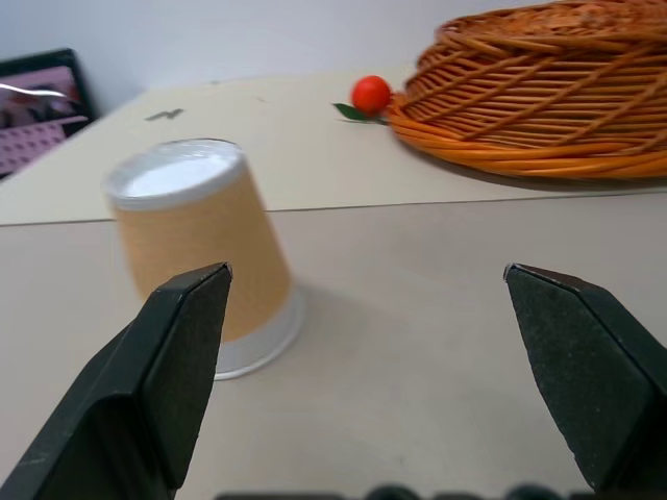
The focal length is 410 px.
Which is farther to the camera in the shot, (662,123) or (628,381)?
(662,123)

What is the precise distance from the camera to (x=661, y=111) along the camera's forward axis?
0.237 metres

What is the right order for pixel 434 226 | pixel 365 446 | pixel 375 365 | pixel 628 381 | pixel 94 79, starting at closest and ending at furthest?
pixel 628 381 < pixel 365 446 < pixel 375 365 < pixel 434 226 < pixel 94 79

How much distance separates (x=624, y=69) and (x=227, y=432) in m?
0.290

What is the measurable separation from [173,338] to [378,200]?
22.2 centimetres

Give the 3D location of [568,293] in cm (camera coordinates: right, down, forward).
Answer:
(4.5, 0.8, 7.7)

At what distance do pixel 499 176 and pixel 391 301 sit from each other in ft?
0.469

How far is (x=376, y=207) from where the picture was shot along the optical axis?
271mm

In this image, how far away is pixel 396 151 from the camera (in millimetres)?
337

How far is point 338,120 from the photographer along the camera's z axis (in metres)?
0.418

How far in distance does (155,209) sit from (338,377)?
0.311ft

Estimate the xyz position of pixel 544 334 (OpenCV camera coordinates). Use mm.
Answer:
(44, 18, 86)

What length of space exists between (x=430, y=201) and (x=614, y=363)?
21.0 cm

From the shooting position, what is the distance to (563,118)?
25.0 centimetres

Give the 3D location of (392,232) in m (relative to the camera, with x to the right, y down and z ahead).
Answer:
(0.034, -0.011, 0.244)

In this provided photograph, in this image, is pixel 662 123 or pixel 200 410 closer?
pixel 200 410

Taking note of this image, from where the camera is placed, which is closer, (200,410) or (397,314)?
(200,410)

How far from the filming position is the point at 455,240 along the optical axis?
0.759ft

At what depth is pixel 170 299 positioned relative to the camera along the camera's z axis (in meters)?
0.074

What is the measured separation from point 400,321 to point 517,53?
199 mm

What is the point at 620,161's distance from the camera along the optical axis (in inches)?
9.32

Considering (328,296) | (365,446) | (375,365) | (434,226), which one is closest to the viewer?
(365,446)

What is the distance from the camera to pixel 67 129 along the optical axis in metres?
0.660
